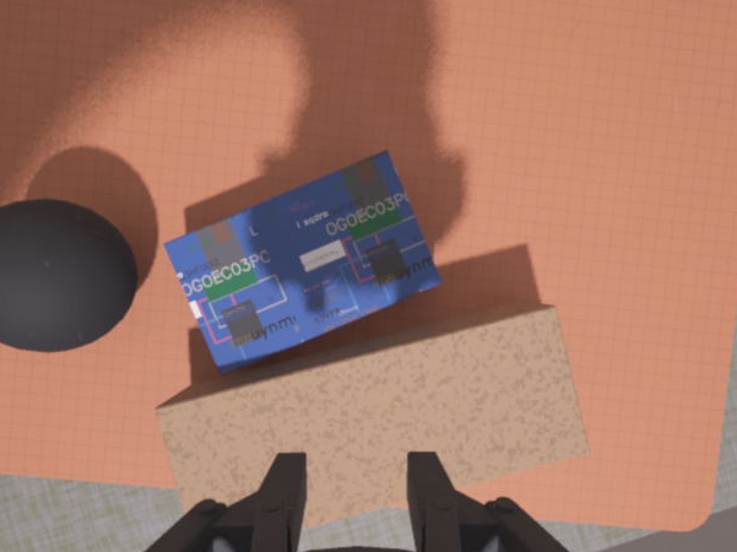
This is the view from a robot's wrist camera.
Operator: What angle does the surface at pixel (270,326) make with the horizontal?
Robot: Approx. 0 deg.
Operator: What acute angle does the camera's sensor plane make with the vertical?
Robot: Approx. 89 deg.
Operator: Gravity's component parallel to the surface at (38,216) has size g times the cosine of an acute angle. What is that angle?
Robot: Approx. 40 deg.
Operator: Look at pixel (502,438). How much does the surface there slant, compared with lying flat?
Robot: Approx. 0 deg.
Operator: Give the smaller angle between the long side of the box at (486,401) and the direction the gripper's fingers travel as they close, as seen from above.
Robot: Approx. 14 deg.
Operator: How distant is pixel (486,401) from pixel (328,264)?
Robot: Approx. 9.2 centimeters.
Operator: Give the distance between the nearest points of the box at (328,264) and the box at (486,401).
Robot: Approx. 0.4 centimeters.
